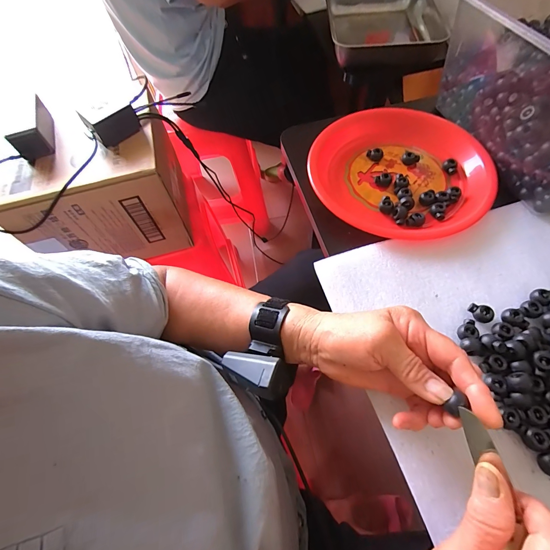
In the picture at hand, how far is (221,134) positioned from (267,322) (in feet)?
2.504

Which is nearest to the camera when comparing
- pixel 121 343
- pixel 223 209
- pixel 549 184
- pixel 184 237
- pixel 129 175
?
pixel 121 343

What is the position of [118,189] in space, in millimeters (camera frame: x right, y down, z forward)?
(-266, -145, 517)

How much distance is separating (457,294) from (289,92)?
30.07 inches

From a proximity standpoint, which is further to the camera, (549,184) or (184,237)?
(184,237)

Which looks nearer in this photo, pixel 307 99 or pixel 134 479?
pixel 134 479

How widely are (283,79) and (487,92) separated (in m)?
0.601

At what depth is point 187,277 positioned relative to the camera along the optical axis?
371 mm

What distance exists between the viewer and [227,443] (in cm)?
27.1

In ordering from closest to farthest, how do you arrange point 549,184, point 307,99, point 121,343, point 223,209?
point 121,343 → point 549,184 → point 307,99 → point 223,209

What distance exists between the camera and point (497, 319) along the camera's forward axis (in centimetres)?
29.8

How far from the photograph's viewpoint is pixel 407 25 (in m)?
0.667

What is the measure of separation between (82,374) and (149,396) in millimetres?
49

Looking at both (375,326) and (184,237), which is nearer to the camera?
(375,326)

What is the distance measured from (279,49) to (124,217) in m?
0.607

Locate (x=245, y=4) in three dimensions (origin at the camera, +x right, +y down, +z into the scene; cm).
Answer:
(-6.5, -60.3, 67.7)

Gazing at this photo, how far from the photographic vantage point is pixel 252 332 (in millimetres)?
307

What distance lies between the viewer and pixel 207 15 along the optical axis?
695mm

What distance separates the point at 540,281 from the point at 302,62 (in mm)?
758

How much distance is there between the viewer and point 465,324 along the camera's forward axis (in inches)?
11.61

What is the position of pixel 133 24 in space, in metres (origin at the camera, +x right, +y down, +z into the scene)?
(-0.310, -0.548, 0.662)

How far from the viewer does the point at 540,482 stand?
24.1 centimetres

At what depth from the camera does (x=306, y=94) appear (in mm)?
839
